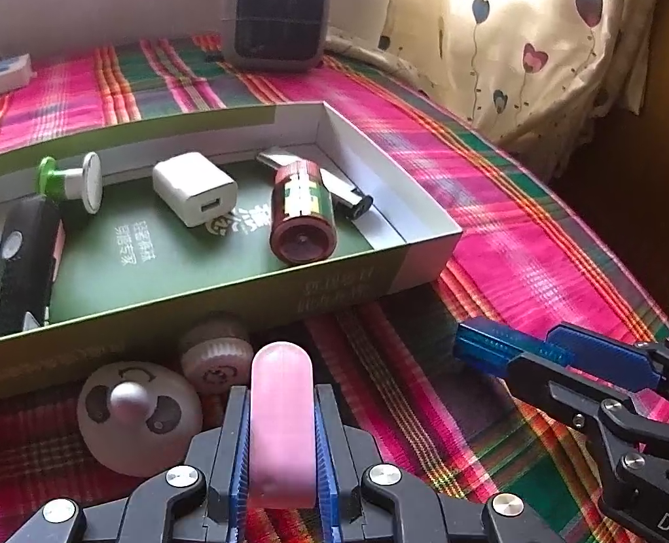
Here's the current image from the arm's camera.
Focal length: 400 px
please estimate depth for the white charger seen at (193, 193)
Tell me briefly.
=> Looks like 189mm.
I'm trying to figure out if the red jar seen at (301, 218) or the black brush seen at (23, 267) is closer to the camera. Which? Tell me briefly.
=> The black brush.
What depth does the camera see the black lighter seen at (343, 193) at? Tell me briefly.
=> About 233mm.
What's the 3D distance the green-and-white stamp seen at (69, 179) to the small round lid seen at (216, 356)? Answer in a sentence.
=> I'd say 135mm.
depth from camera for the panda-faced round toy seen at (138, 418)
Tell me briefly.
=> Roughly 109mm from the viewpoint.
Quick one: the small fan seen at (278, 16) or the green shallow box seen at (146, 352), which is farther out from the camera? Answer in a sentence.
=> The small fan is further.
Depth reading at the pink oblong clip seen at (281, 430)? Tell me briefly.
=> Looks like 98mm.
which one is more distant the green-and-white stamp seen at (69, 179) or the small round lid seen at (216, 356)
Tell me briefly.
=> Farther: the green-and-white stamp
